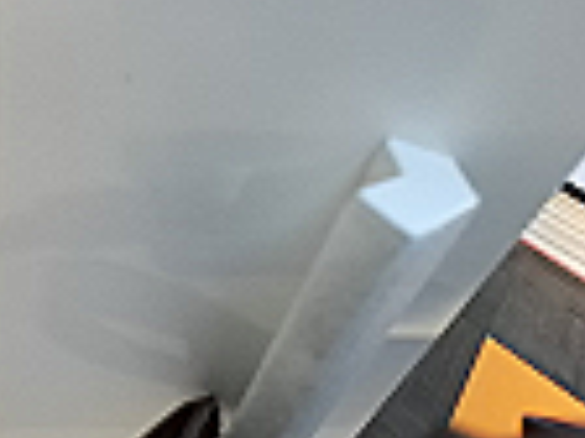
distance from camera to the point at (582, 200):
3.49 m
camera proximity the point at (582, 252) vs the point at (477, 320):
The point at (477, 320)
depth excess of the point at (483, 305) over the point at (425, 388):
0.47 m
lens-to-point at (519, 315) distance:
2.05 m
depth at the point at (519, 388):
1.70 m
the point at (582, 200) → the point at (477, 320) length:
2.15 m
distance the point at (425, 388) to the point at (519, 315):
0.75 m
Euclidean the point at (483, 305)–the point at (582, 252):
1.19 m
